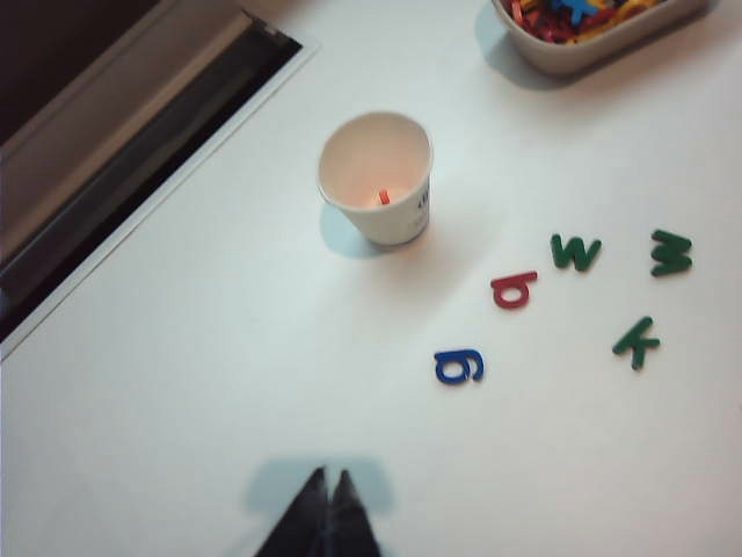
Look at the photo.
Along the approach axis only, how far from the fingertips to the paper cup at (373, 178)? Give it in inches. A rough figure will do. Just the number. 12
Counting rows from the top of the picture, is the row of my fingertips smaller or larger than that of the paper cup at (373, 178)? larger
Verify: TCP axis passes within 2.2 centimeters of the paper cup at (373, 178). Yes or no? no
